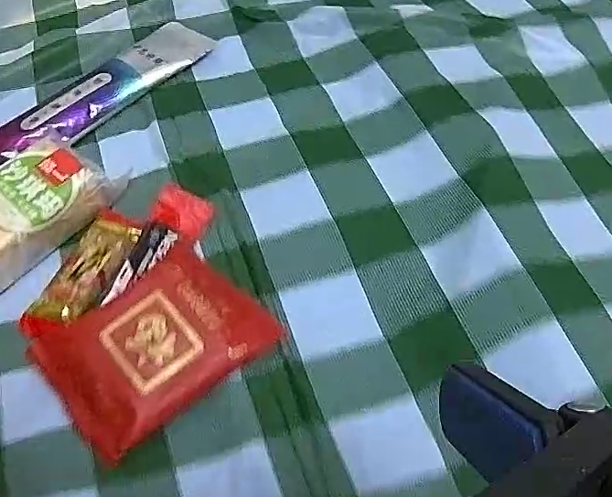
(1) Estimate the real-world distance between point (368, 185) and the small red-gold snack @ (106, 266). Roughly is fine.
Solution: 5 inches
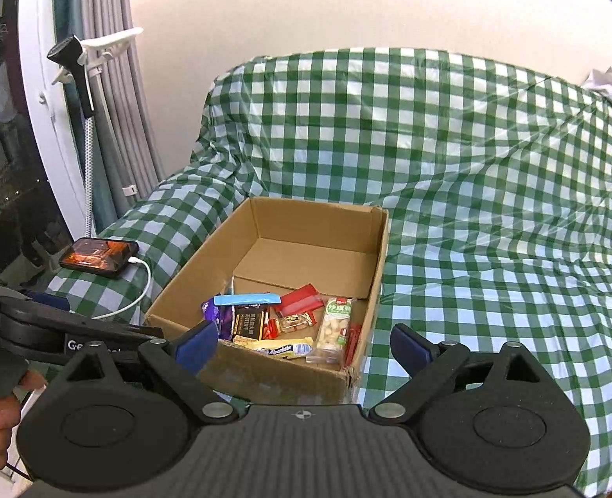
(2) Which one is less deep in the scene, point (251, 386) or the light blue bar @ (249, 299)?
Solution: point (251, 386)
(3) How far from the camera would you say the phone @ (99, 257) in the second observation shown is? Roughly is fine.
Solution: 16 inches
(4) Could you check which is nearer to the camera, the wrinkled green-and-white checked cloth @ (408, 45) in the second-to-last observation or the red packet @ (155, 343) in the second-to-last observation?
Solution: the red packet
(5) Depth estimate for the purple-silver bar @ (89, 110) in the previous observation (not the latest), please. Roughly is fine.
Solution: 13 inches
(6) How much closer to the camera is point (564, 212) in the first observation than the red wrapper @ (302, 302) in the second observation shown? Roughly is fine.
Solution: 8 inches
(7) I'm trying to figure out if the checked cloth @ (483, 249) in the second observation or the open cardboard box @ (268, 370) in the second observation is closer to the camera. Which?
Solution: the open cardboard box
